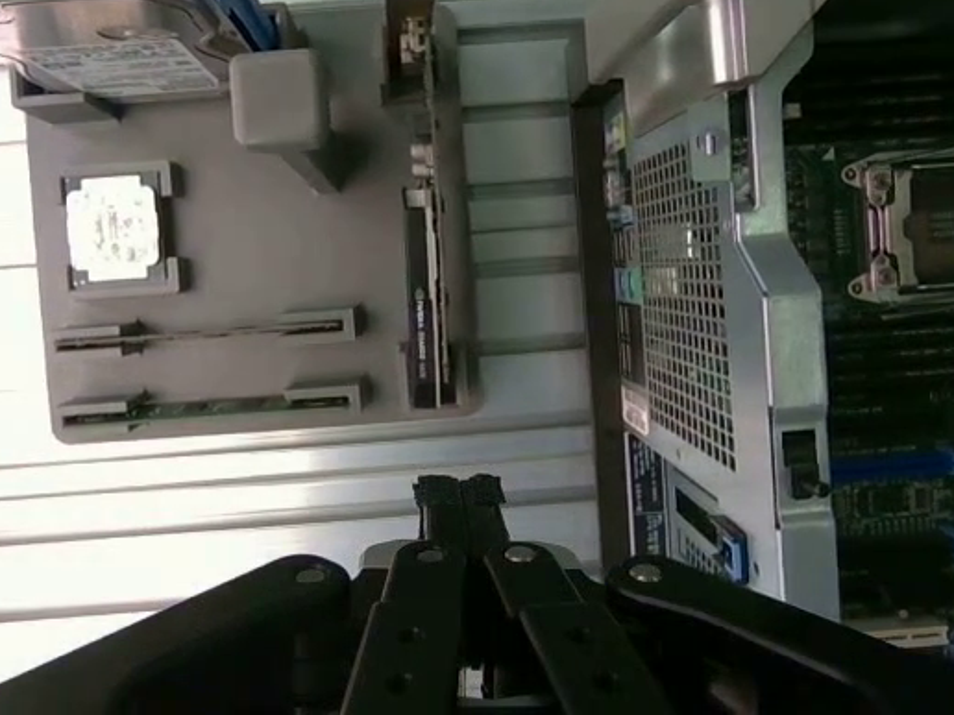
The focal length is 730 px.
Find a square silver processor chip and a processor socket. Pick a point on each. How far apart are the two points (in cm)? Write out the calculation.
Square silver processor chip: at (113, 211), depth ~ 34.7 cm
Processor socket: at (941, 217), depth ~ 35.4 cm
Difference in the image plane ~ 40.3 cm
Depth difference = 35.4 - 34.7 = 0.7 cm
Distance = sqrt(difference in the image plane**2 + depth difference**2) = sqrt(40.3**2 + 0.7**2) = 40.3 cm
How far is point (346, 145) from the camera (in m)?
0.36
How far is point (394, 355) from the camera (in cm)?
35.9
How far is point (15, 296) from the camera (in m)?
0.37
